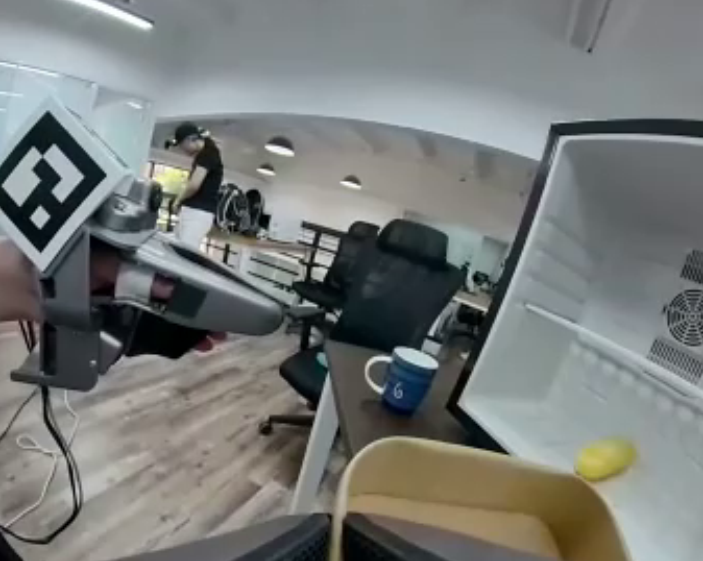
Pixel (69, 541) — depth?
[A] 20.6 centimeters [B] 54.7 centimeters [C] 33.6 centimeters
[B]

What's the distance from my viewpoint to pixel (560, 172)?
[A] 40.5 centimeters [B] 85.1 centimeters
[A]

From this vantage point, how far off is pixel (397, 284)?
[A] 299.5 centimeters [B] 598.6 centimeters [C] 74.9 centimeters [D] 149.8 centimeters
[D]

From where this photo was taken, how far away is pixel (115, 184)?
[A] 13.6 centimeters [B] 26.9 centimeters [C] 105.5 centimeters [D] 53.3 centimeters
[A]

